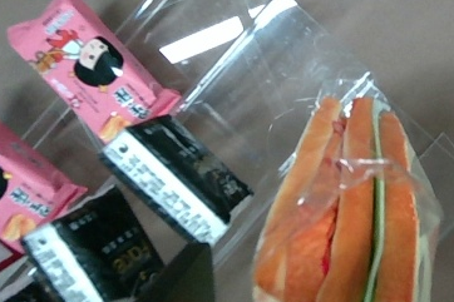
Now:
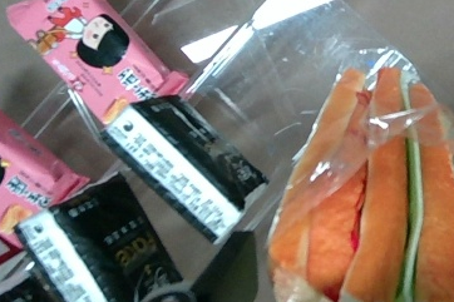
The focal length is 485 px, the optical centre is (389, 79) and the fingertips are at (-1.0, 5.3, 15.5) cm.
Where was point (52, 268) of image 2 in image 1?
[55, 276]
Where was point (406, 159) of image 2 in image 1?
[373, 191]
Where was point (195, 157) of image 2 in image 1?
[184, 175]
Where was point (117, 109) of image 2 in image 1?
[112, 125]
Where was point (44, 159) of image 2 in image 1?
[44, 171]
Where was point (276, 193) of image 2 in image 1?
[261, 205]
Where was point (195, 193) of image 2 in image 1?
[184, 208]
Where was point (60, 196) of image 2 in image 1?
[60, 205]
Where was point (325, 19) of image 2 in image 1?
[305, 43]
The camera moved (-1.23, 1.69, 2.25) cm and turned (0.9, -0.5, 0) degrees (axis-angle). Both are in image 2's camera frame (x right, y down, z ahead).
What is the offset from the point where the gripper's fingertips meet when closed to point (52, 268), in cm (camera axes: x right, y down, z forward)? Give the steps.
Match in image 1: (55, 276)
Lens distortion: small
Corrected for the turn = (55, 276) rotated by (-0.9, 0.5, 0) degrees = (59, 284)
Shift in y = 284 - 268 = 16 px
Pixels from centre = 284 - 79 = 205 px
Depth = (focal length · move down - pixels from centre · move ahead) / shift = (485 · 1.69 - 205 · 2.25) / 16 = (819.65 - 461.25) / 16 = 358.4 / 16 = 22.4 cm
Right of the camera ≈ -15.8 cm
Down from the camera ≈ 8.9 cm
Offset = (right, down, depth) - fingertips = (-15.8, 8.9, 22.4) - (-1.0, 5.3, 15.5) = (-14.8, 3.6, 6.9) cm
Between the fingers? no
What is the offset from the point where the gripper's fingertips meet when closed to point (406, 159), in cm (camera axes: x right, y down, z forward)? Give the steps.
Match in image 1: (373, 191)
Lens distortion: small
Corrected for the turn = (373, 191) rotated by (-0.9, 0.5, 0) degrees = (377, 199)
Shift in y = 199 - 159 = 40 px
Pixels from centre = 199 - 79 = 120 px
Depth = (focal length · move down - pixels from centre · move ahead) / shift = (485 · 1.69 - 120 · 2.25) / 40 = (819.65 - 270) / 40 = 549.65 / 40 = 13.7 cm
Right of the camera = (x - centre x) · depth / focal length = (406 - 389) · 13.7 / 485 = 0.5 cm
Down from the camera = (y - centre y) · depth / focal length = (159 - 79) · 13.7 / 485 = 2.3 cm
Offset = (right, down, depth) - fingertips = (0.5, 2.3, 13.7) - (-1.0, 5.3, 15.5) = (1.5, -3.0, -1.8) cm
Between the fingers? no
